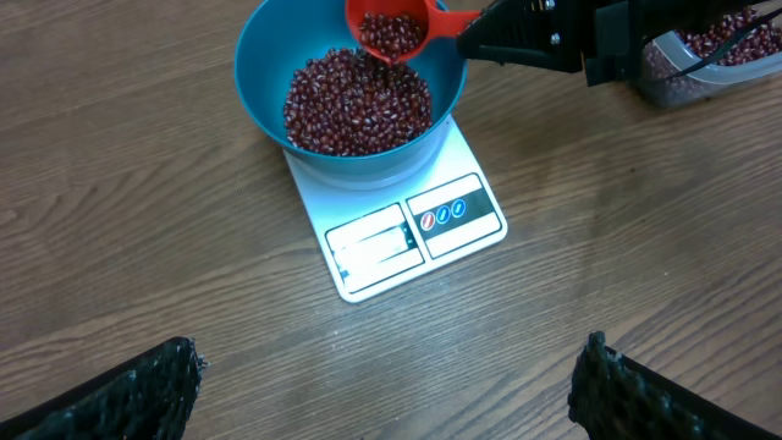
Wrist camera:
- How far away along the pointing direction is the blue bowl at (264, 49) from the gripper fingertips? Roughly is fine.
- Around 26 cm to go.
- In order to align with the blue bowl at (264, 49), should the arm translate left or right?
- Looks like left.
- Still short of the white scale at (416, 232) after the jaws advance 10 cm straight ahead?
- yes
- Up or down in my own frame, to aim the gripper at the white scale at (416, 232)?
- It's down.
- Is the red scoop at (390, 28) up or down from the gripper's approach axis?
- Go up.
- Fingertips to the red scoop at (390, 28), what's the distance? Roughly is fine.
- Estimated at 28 cm.
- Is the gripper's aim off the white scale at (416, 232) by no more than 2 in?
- no
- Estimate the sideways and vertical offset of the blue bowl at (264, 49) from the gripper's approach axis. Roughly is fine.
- It's 10 cm to the left and 6 cm up.
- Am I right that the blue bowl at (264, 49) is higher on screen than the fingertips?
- Yes.
